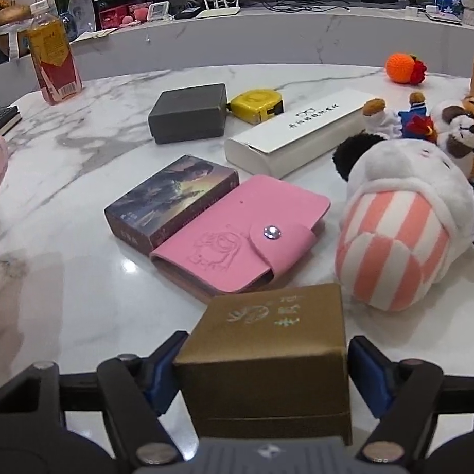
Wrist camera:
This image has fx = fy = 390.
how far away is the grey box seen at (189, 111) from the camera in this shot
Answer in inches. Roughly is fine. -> Around 14 inches.
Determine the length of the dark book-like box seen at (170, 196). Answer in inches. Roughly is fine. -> Around 4 inches.
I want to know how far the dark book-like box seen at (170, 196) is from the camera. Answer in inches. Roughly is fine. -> Around 10 inches.
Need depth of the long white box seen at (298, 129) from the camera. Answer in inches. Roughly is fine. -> Around 12 inches.
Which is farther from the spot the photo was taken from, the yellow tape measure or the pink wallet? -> The yellow tape measure.
